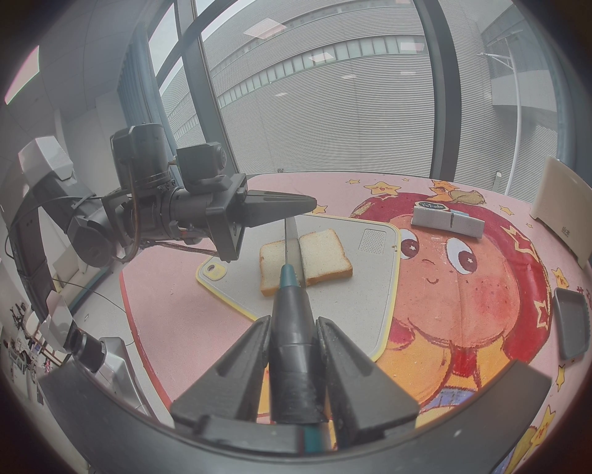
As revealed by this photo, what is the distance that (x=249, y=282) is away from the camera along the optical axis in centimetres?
18.5

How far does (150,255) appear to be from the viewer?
0.985 ft

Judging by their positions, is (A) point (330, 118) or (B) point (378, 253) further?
(A) point (330, 118)

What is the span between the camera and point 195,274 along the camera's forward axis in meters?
0.214

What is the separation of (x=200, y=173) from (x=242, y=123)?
120.6cm

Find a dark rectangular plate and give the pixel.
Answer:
(569,322)

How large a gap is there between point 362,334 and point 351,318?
18 millimetres

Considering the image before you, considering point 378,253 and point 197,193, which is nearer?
point 197,193

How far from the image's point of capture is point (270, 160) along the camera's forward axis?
3.567ft

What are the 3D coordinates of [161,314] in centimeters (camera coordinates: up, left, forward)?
(-10.6, 18.4, 16.6)

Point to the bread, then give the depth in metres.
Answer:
(321,256), 0.180 metres

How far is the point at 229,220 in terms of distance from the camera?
11.4 cm

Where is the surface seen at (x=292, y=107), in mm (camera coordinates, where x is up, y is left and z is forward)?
(748, 20, 768)

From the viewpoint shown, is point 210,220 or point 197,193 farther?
point 197,193

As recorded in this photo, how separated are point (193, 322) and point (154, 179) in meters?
0.159

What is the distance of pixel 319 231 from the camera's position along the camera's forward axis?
0.217 metres

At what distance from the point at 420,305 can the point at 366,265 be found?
7.1 centimetres

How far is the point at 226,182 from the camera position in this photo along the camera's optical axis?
135 millimetres

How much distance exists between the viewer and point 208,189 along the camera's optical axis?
128 mm
